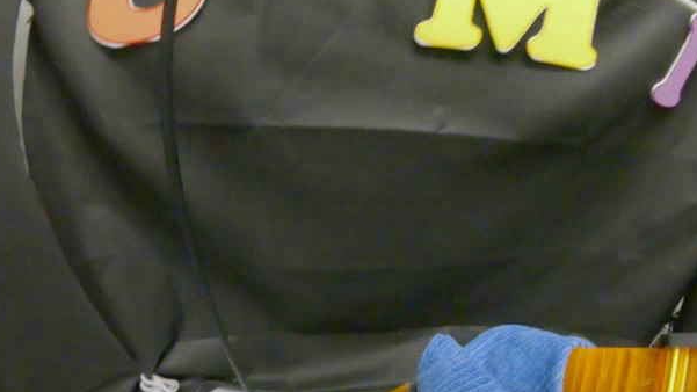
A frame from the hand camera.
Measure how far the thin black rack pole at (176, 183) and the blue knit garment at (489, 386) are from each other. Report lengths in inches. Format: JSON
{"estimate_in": 18.1}

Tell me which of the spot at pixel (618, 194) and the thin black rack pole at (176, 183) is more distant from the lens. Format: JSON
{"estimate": "spot at pixel (618, 194)"}

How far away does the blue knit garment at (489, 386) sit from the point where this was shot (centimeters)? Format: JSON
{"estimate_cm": 10.0}

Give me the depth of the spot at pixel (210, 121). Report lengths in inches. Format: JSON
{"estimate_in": 23.4}

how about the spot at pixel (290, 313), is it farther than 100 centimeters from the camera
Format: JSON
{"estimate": false}

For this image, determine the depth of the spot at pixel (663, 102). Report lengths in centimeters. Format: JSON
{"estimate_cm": 48.9}

